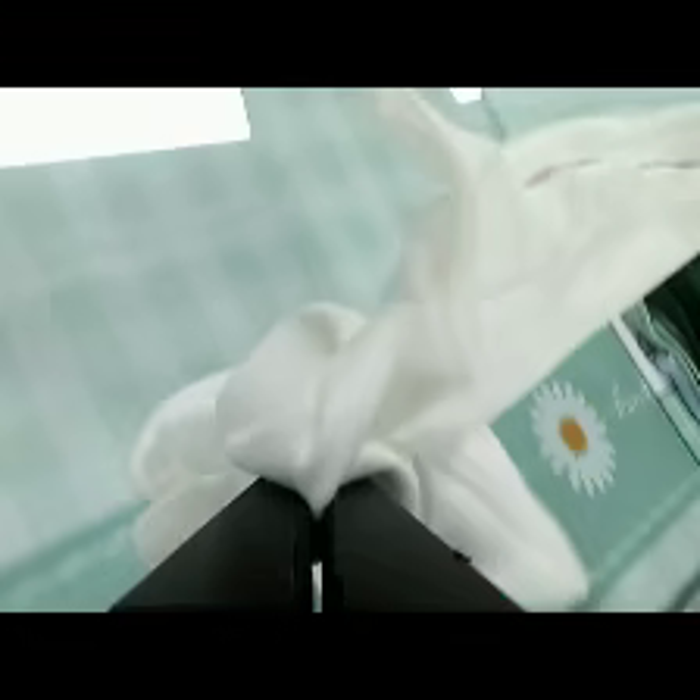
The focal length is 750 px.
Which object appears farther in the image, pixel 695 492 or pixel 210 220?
pixel 695 492

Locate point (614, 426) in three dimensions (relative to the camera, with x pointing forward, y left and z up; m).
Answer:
(0.851, -0.326, -0.073)

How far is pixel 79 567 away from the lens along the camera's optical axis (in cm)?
49.8

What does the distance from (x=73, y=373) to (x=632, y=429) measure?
0.632 m

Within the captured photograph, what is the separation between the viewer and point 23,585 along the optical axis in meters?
0.478

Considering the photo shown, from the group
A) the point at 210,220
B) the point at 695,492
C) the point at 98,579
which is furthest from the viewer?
the point at 695,492

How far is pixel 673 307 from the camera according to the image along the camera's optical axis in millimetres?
1011

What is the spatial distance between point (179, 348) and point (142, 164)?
0.533 ft

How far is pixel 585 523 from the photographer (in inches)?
29.73

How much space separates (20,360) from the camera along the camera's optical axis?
1.708 feet

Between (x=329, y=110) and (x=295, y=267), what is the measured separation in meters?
0.203

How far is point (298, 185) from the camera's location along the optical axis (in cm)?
71.7

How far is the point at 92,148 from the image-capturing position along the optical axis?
23.67 inches

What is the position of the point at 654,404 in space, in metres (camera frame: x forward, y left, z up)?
(0.910, -0.399, -0.052)

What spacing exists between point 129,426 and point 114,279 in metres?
0.116

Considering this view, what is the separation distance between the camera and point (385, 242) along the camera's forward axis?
761mm

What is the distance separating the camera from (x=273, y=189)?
697 mm

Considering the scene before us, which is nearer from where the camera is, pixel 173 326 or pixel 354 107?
pixel 173 326

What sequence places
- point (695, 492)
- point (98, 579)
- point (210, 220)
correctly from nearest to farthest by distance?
point (98, 579) → point (210, 220) → point (695, 492)

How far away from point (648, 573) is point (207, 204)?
0.569 meters

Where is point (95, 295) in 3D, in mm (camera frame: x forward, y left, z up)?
(565, 174, 50)

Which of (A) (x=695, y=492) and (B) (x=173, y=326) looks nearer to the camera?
(B) (x=173, y=326)

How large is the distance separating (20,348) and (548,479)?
1.677 ft
